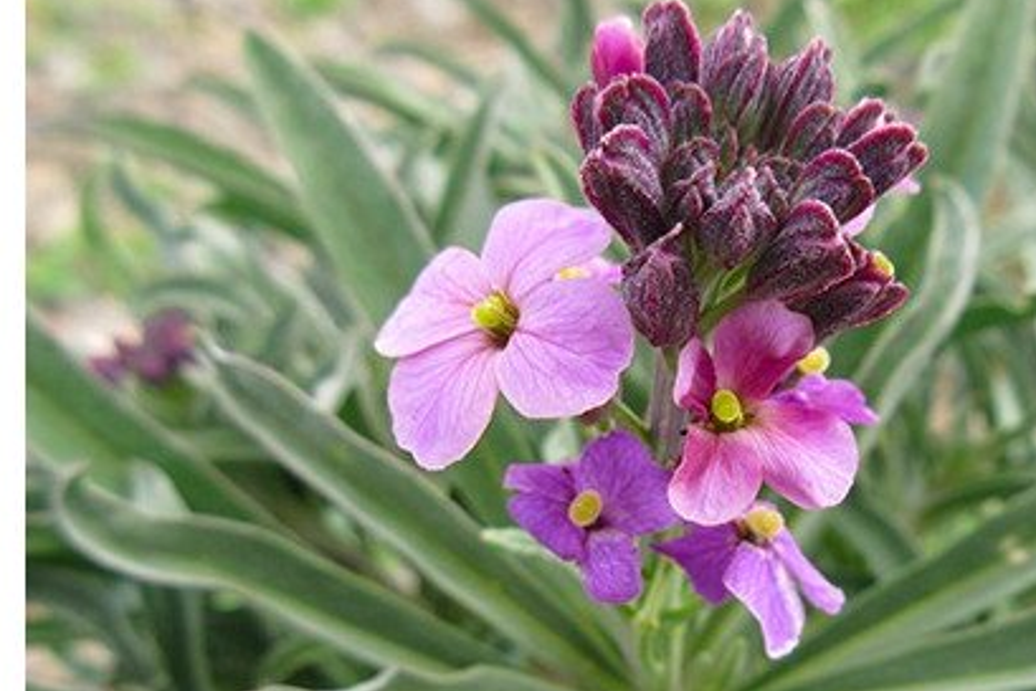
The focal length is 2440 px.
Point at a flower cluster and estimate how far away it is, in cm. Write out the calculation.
Location: (702, 305)
Endpoints: (596, 598), (748, 16)
Span in the image = sqrt((748 - 596)^2 + (598 - 16)^2) = 602 px
Physical span ≈ 4.7 cm
Depth = focal length * physical span / span in the image = 2440 * 4.7 / 602 = 19.0 cm
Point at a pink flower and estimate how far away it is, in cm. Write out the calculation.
Location: (505, 332)
Endpoints: (396, 431), (611, 234)
Span in the image = sqrt((611 - 396)^2 + (431 - 234)^2) = 292 px
Physical span ≈ 2.3 cm
Depth = focal length * physical span / span in the image = 2440 * 2.3 / 292 = 19.2 cm
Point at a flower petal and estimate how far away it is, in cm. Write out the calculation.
Location: (566, 350)
Endpoints: (523, 413), (606, 284)
Span in the image = sqrt((606 - 523)^2 + (413 - 284)^2) = 153 px
Physical span ≈ 1.2 cm
Depth = focal length * physical span / span in the image = 2440 * 1.2 / 153 = 19.1 cm
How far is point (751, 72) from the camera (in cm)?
19.5
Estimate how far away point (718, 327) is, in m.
0.191
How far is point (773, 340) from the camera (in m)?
0.190
